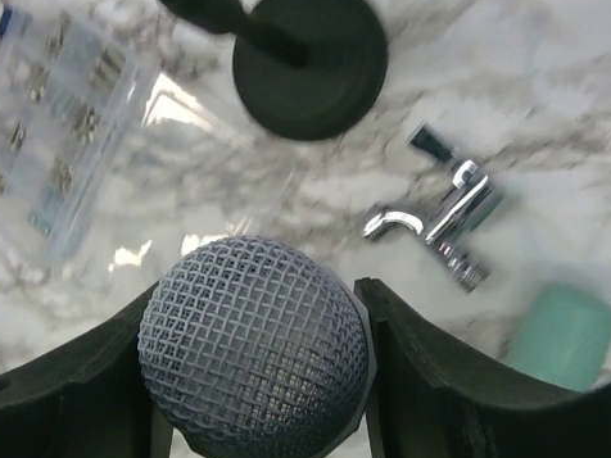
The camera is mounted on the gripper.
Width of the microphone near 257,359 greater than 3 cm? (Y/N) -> Y.
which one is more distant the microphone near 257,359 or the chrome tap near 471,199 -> The chrome tap.
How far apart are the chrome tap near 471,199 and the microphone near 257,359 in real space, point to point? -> 0.224 m.
